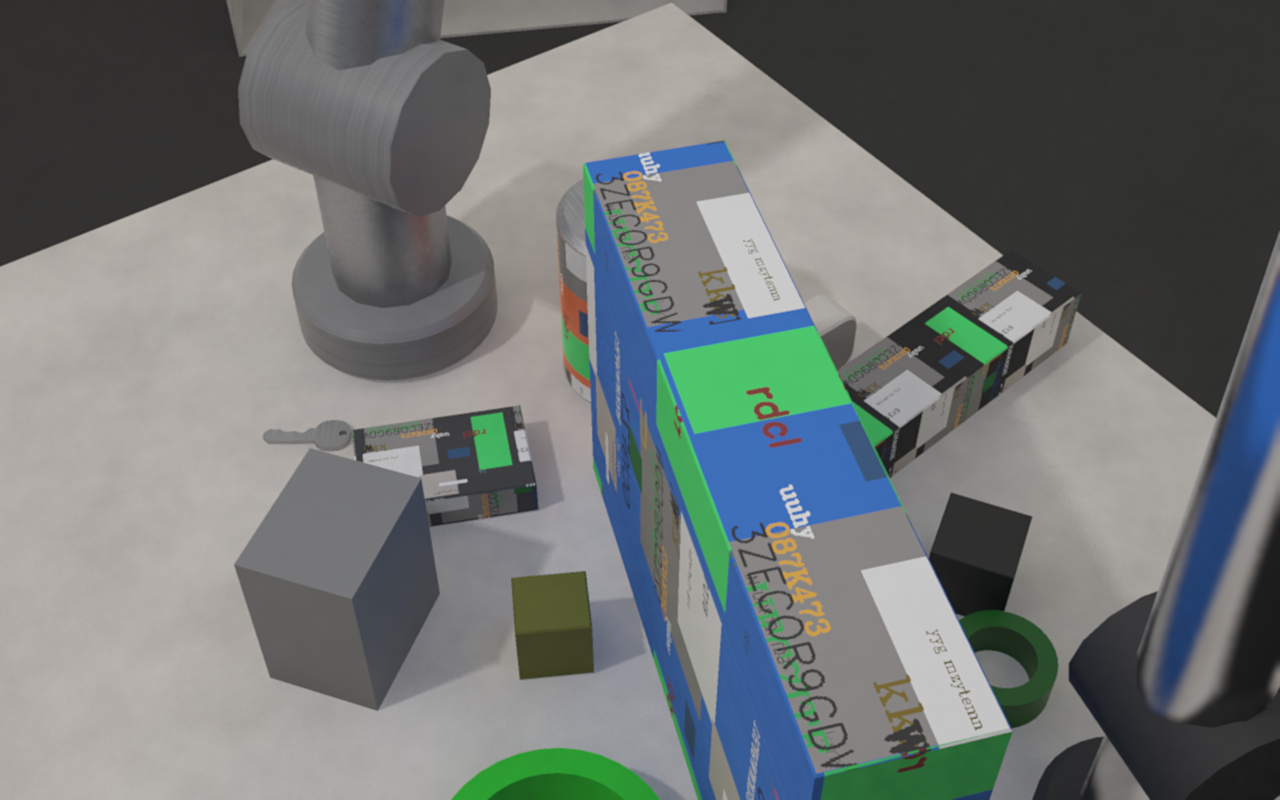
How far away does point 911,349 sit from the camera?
77.0cm

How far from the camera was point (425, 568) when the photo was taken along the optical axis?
27.02 inches

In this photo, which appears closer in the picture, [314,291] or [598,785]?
[598,785]

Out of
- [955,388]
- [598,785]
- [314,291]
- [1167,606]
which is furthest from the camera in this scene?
[314,291]

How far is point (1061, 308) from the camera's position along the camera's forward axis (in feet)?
2.600

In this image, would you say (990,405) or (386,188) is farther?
(990,405)

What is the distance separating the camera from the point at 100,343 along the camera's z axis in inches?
32.61

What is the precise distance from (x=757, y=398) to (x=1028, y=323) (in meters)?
0.297

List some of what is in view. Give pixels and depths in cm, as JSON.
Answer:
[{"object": "block", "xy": [340, 577], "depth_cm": 61.7}]

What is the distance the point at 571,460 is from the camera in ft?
2.529

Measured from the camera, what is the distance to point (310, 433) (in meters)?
0.779

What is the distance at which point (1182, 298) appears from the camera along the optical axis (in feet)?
7.026

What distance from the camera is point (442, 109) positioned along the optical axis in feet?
2.356

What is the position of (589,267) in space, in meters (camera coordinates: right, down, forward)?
(-0.022, -0.057, 0.659)

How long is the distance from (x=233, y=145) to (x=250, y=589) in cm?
187.2

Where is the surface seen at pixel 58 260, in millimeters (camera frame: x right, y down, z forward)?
(-333, -80, 874)

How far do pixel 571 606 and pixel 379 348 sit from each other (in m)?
0.198

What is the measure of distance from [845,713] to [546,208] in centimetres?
51.6
